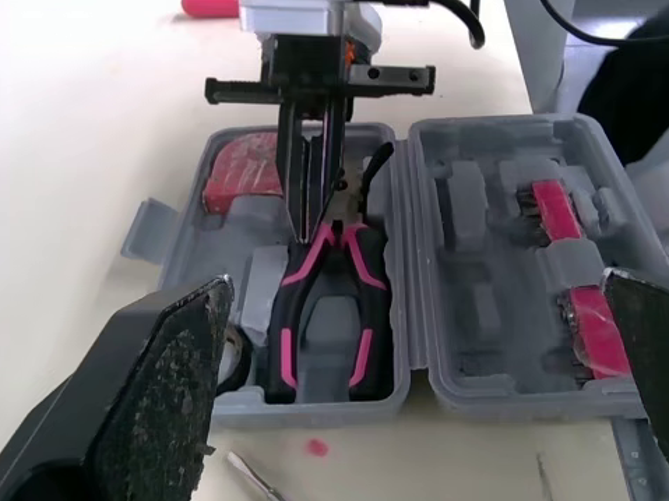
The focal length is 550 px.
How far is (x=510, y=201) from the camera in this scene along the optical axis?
29.7 centimetres

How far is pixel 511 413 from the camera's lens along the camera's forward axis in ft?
0.695

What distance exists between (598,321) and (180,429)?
0.207 metres

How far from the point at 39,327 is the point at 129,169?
0.424ft

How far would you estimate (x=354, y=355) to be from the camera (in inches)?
9.70

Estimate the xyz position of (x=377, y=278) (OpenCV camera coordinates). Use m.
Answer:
(0.021, 0.013, 0.262)

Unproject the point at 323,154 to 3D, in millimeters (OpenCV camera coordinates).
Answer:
(-5, -48, 272)

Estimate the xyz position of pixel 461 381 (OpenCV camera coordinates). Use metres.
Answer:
(0.051, 0.052, 0.220)

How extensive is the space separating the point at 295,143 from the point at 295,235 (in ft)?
0.152

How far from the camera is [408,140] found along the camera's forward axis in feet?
1.088

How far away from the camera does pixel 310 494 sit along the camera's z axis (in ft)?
0.724

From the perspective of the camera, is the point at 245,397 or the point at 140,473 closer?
the point at 140,473

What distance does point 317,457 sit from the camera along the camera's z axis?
230 millimetres

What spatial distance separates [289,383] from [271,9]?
0.150 meters

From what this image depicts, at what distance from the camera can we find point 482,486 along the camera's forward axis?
0.214m

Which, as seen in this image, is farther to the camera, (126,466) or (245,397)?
(245,397)

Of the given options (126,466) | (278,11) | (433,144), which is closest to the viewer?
(126,466)

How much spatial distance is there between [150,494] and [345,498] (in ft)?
0.547

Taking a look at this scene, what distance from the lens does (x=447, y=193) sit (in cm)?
30.1

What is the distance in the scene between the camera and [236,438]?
9.42 inches

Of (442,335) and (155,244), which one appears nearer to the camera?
(442,335)

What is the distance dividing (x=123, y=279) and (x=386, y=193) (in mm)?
153

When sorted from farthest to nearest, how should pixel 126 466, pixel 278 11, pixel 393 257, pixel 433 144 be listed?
pixel 433 144, pixel 393 257, pixel 278 11, pixel 126 466
